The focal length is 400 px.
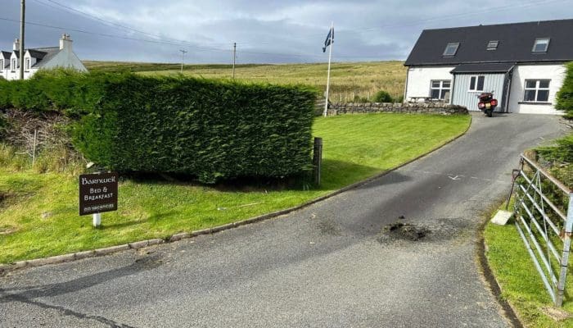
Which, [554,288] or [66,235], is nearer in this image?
[554,288]

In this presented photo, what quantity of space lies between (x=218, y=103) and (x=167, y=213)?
3048mm

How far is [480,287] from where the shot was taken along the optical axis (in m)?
5.92

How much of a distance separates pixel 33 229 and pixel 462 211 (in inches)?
375

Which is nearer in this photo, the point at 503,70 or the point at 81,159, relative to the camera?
the point at 81,159

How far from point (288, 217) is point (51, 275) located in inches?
190

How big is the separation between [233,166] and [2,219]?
527cm

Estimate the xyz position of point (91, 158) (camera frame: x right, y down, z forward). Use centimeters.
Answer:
(-503, -14, 1034)

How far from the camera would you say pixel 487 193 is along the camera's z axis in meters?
11.3

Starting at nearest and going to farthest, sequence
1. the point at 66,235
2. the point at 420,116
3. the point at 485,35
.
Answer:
the point at 66,235 → the point at 420,116 → the point at 485,35

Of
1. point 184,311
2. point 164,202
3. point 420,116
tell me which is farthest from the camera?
point 420,116

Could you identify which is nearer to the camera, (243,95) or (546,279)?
(546,279)

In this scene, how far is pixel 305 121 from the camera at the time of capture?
36.3 ft

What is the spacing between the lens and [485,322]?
4.96 m

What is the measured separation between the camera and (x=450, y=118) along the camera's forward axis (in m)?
25.0

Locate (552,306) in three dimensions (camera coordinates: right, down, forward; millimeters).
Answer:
(3457, 1849, 5230)

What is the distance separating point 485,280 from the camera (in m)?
6.14

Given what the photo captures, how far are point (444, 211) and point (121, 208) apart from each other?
767 cm

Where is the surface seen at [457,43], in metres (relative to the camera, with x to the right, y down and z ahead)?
(13.66, -9.60, 32.16)

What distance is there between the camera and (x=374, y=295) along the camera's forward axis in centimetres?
559

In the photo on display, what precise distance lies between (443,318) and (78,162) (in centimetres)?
1017

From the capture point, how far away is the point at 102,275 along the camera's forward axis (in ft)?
20.4

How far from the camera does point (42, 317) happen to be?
492cm
